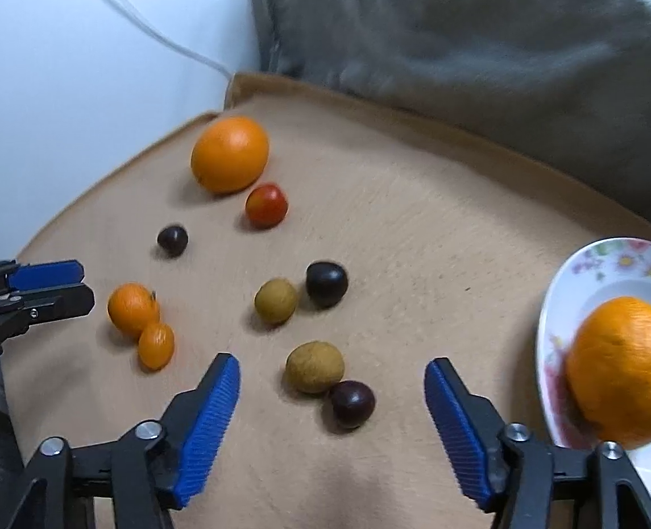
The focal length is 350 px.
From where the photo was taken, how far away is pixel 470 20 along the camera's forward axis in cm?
20.5

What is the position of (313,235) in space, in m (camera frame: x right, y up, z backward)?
(-0.009, 0.021, -0.254)

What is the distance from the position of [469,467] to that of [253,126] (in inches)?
11.75

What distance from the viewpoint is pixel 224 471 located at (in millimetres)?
153

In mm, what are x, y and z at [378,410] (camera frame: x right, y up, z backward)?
(27, -74, -166)

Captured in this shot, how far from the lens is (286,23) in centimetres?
35.7

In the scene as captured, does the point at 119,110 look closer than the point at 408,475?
No

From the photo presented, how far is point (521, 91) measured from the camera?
0.674 feet

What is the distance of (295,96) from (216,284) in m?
0.27

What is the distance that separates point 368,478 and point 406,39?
0.32 m

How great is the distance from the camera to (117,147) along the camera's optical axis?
0.35 metres

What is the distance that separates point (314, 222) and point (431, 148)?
131mm

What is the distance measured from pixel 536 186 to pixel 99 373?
357mm

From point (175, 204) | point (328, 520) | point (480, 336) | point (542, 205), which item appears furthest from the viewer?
point (175, 204)

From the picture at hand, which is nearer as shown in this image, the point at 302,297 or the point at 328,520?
the point at 328,520

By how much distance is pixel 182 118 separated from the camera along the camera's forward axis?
394 millimetres

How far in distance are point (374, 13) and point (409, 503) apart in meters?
0.37

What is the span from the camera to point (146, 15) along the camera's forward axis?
0.928 feet

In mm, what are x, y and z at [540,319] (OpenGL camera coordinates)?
(108, -27, -150)

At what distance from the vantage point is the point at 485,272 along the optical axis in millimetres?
208

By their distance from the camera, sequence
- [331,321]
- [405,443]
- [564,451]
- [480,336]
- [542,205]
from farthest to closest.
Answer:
[542,205] → [331,321] → [480,336] → [405,443] → [564,451]

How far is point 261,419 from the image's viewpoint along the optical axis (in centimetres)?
17.1

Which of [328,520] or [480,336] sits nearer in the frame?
[328,520]
